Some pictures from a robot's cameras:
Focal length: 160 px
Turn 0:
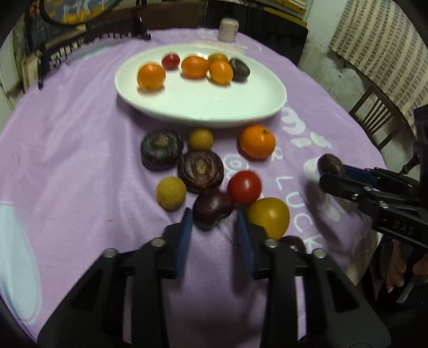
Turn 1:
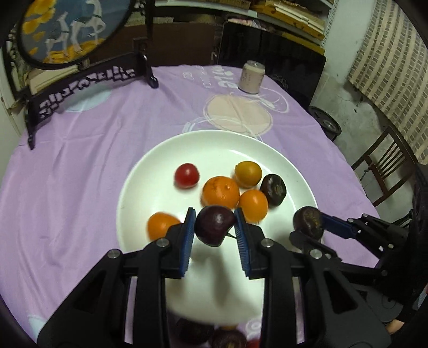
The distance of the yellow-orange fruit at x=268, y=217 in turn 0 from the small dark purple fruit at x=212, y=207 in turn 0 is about 1.6 in.
